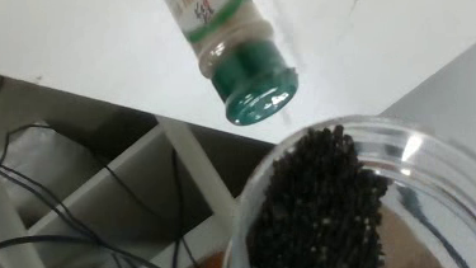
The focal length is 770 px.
The green cap @ (253, 80) wider than 0.075m? Reply YES or NO.
Answer:
NO
If the robot picked up the green cap @ (253, 80), which way would it have to carry it in the image to reach the jar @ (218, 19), down or up?
Answer:
Up
